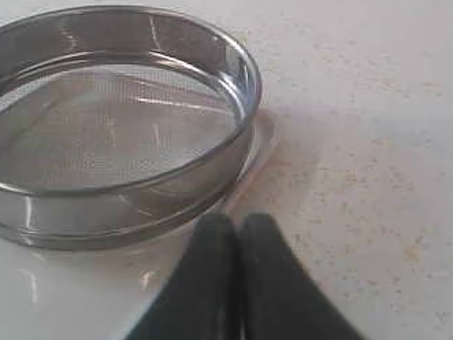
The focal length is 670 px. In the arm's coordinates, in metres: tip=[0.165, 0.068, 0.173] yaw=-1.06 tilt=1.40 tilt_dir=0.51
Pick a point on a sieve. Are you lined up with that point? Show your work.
Sieve: pixel (96, 196)
Where the gripper would land if it went straight down: below the image
Offset right in the image ≈ -0.062 m
Offset up in the image ≈ 0.177 m
Image right, in the arm's axes = (cos(yaw), sin(yaw)) = (cos(-1.06), sin(-1.06)) = (0.489, -0.872)
Image up, in the arm's axes = (-sin(yaw), cos(yaw)) = (0.872, 0.489)
Move = offset right * image right + offset up * image up = -0.062 * (0.489, -0.872) + 0.177 * (0.872, 0.489) = (0.124, 0.141) m
New position = tip + move = (0.165, 0.068) + (0.124, 0.141) = (0.289, 0.209) m
Distance to move = sqrt(0.124^2 + 0.141^2) = 0.188 m
Lined up (within 0.02 m)? 0.188 >= 0.02, so no
